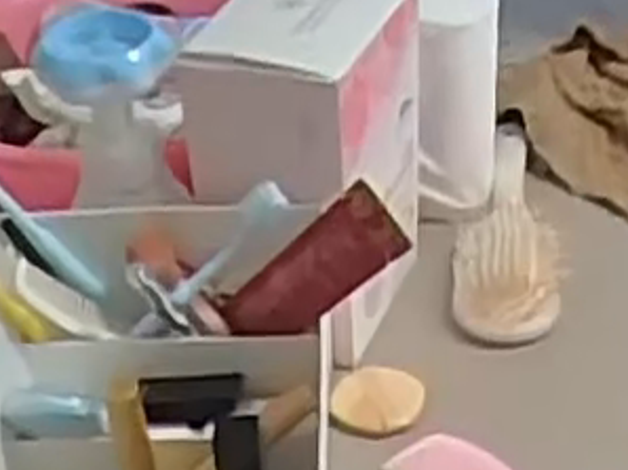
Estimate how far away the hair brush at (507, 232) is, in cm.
83.5
